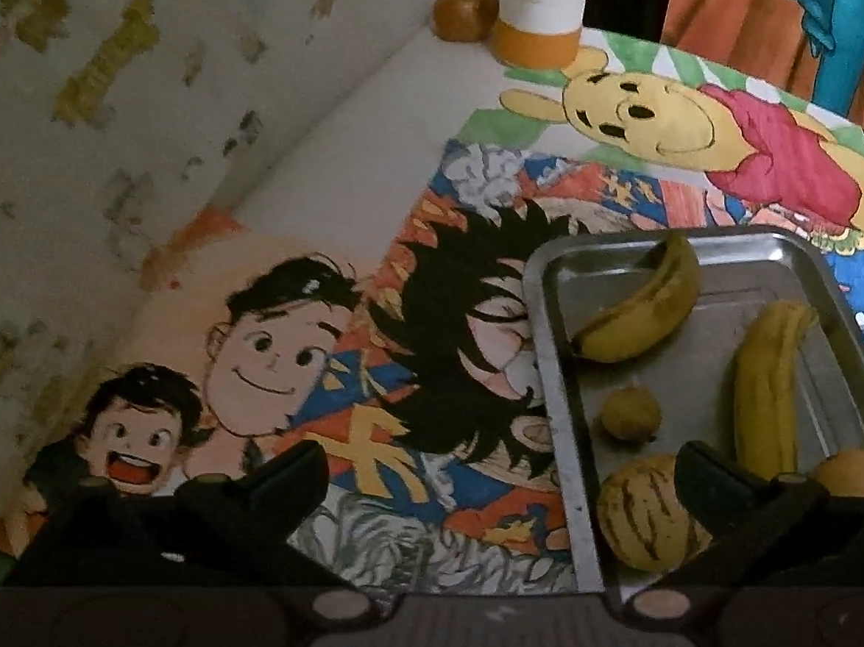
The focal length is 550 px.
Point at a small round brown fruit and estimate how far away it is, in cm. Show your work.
Position in the image: (633, 416)
Edges: (618, 440), (644, 388)
Apparent size = √((644 − 618)² + (440 − 388)²) = 58 px
Actual size ≈ 2.8 cm
Depth = focal length × actual size ÷ apparent size = 550 × 2.8 ÷ 58 = 26.6 cm
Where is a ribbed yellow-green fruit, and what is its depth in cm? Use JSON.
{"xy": [763, 436], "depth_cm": 23.8}
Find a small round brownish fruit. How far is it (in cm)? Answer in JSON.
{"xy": [465, 8], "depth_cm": 47.2}
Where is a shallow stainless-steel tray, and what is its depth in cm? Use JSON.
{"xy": [575, 277], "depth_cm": 32.7}
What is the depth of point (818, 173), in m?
0.413
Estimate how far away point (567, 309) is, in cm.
31.5
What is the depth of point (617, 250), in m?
0.327
